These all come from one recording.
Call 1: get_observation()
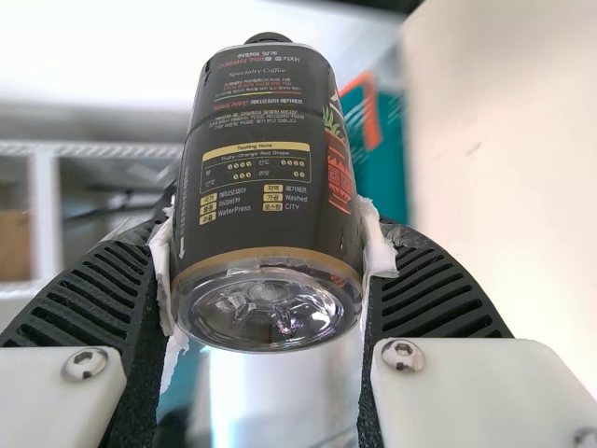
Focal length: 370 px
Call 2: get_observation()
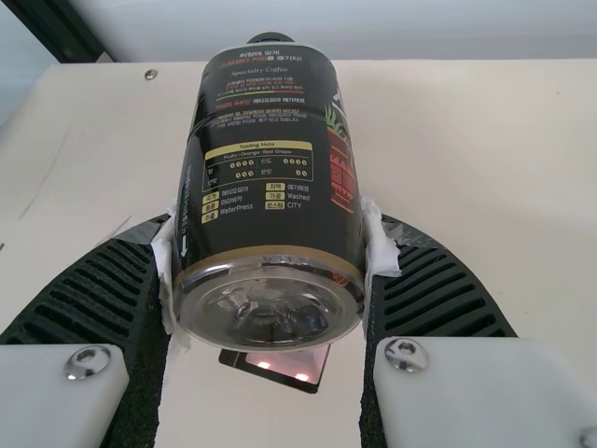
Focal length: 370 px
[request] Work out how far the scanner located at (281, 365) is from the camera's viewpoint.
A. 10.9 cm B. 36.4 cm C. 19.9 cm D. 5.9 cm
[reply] C
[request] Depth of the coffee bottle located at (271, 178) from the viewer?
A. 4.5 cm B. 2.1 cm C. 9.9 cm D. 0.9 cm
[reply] C
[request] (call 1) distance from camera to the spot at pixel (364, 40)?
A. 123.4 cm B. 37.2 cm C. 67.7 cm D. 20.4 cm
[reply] C
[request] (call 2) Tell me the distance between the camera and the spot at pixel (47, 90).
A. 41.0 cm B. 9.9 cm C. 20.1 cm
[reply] A
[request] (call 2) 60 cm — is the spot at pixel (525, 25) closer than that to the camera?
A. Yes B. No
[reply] A
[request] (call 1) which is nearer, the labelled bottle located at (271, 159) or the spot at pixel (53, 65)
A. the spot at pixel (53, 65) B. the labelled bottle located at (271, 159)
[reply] B
